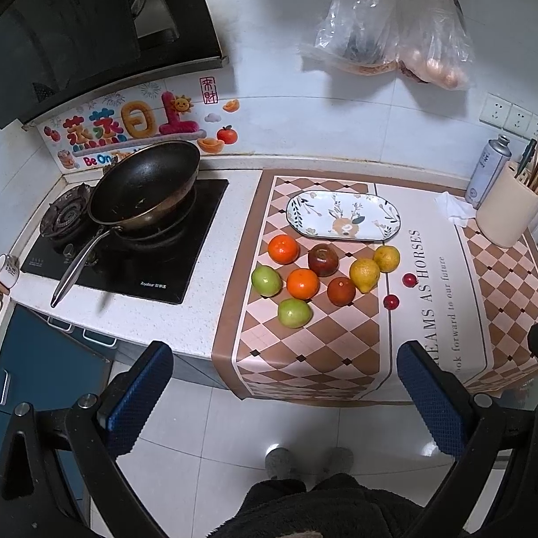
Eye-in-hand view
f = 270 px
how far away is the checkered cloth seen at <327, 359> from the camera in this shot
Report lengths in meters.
0.460 metres
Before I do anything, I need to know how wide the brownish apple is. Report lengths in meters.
0.061 metres
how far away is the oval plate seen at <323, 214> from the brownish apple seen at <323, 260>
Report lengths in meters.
0.170 metres
